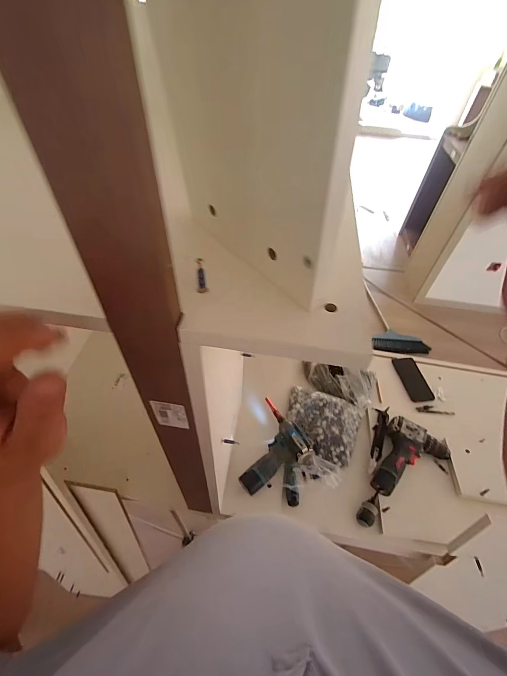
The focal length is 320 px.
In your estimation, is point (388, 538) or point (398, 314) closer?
point (388, 538)

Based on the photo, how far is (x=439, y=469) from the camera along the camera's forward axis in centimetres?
84.9

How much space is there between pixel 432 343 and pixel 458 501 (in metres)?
1.467

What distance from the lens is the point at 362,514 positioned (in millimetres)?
765

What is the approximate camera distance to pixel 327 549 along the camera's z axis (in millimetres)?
418

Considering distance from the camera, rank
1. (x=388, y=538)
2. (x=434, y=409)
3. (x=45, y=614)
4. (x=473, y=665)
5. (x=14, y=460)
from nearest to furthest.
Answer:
(x=14, y=460)
(x=473, y=665)
(x=388, y=538)
(x=434, y=409)
(x=45, y=614)

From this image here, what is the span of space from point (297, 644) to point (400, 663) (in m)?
0.074

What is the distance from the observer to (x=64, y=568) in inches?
45.09

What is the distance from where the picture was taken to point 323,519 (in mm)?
751

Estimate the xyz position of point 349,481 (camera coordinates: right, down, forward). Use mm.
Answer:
(243, 365, 804)

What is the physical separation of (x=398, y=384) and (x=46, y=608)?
1445 millimetres

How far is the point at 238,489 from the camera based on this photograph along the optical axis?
786mm

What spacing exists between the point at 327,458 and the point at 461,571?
34.6 centimetres

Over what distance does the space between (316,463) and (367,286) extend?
1.946m

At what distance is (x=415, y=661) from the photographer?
0.758 feet

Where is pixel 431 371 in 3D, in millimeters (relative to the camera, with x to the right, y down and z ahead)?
(594, 114, 1075)

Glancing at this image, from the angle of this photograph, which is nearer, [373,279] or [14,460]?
[14,460]

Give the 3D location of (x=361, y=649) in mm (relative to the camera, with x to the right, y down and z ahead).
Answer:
(80, 233, 235)

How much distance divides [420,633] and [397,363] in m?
0.887

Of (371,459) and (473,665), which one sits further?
(371,459)

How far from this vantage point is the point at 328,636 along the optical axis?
24.0 centimetres

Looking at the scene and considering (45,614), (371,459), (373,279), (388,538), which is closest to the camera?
(388,538)

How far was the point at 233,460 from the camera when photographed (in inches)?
32.28
